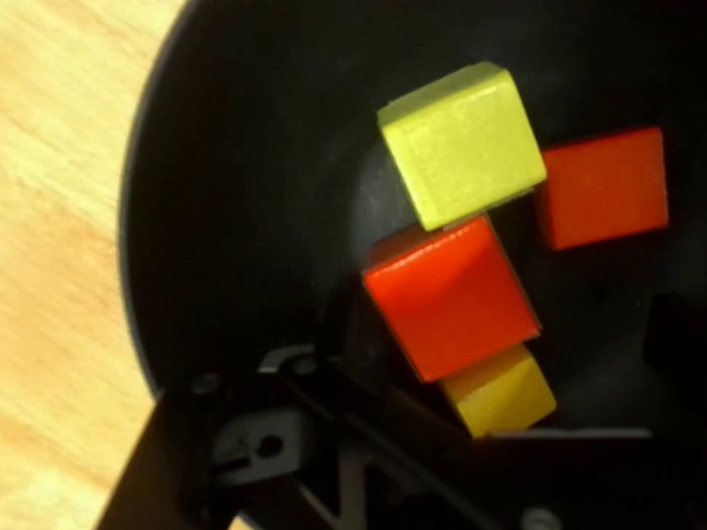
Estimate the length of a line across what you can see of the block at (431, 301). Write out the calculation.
Actual size ≈ 3.6 cm
Edges: (387, 323), (510, 264)
Apparent size = √((510 − 387)² + (323 − 264)²) = 136 px
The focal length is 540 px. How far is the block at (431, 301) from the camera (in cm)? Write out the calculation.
Depth = focal length × actual size ÷ apparent size = 540 × 3.6 ÷ 136 = 14.3 cm
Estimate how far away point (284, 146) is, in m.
0.138
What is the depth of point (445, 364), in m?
0.148
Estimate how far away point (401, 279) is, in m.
0.141
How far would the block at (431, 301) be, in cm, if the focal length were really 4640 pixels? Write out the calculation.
Depth = focal length × actual size ÷ apparent size = 4640 × 3.6 ÷ 136 = 122.8 cm
